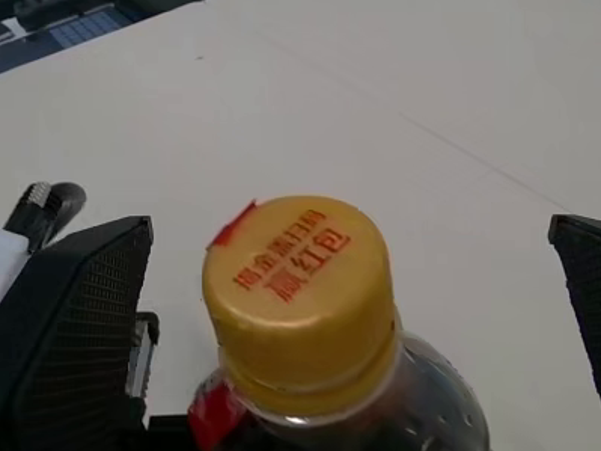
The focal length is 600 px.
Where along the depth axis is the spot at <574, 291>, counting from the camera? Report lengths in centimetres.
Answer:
I'd estimate 9.9 centimetres.
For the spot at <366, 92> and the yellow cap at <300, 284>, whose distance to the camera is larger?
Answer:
The spot at <366, 92> is deeper.
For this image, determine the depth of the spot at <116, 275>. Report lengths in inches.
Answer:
It's 3.3 inches away.
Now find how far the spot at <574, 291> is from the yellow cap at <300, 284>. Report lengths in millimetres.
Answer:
It comes to 48 millimetres.
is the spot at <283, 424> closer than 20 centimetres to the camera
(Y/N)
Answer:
Y.
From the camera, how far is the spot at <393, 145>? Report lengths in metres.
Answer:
Roughly 0.382 metres.
